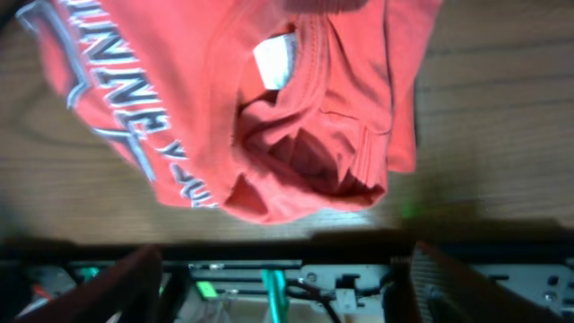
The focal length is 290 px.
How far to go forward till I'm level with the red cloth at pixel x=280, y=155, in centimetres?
About 12.4 cm.
